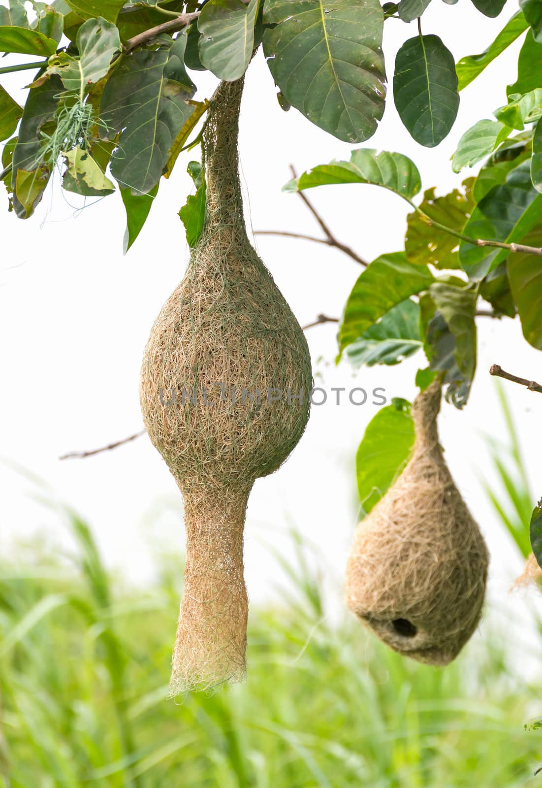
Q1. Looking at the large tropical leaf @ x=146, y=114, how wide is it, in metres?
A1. 0.08

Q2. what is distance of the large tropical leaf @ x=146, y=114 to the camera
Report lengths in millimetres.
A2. 1128

